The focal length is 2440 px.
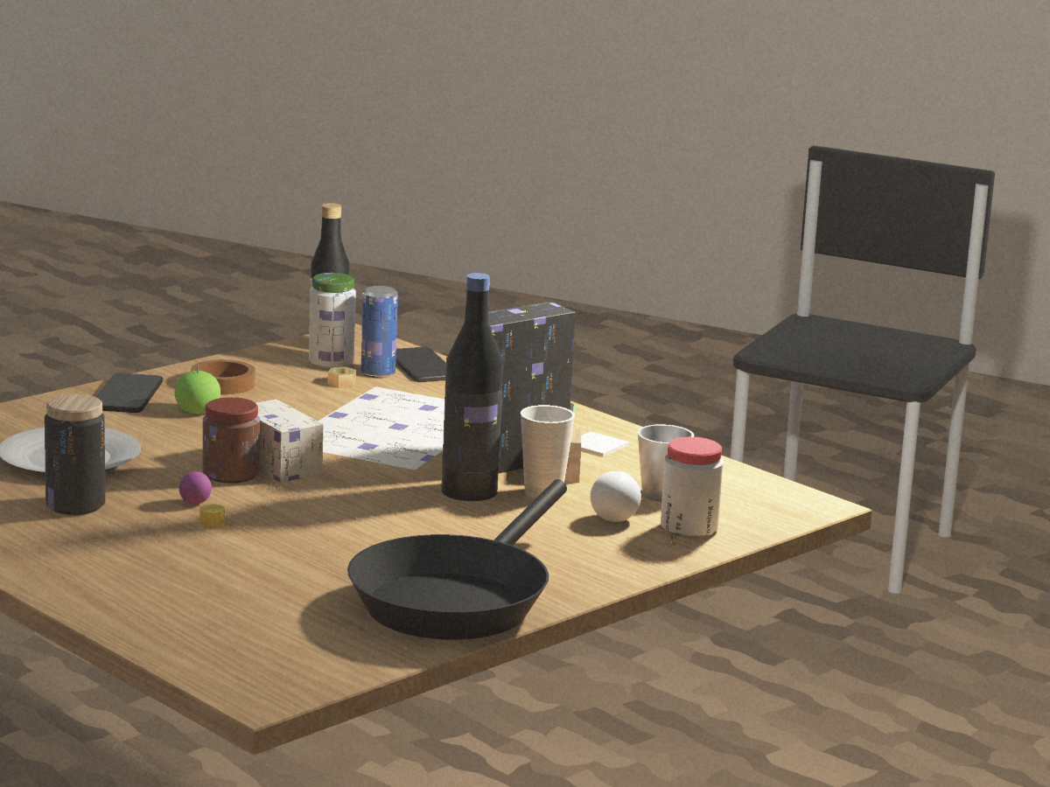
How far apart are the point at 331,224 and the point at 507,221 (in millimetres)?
3489

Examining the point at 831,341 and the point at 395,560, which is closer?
the point at 395,560

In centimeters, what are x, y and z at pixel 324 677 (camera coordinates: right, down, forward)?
(-22.3, 31.6, 271.7)

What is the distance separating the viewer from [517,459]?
3.375 meters

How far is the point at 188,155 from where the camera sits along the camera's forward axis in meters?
7.698

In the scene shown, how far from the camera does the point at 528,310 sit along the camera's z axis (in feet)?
11.012

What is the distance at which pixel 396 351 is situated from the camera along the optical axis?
3842 millimetres

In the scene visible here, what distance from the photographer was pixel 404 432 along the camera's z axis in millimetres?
3506

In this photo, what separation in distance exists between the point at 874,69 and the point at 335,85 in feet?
5.571

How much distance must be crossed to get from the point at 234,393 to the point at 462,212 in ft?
12.273

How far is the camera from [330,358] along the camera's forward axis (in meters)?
3.757

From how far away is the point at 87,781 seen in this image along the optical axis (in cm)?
425.8

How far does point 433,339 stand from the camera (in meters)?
6.821

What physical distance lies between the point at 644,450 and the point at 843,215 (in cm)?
231.7

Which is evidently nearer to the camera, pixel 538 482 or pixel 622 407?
pixel 538 482

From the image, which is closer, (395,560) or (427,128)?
(395,560)

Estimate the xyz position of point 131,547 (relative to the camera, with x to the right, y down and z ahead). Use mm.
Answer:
(-491, 193, 3049)
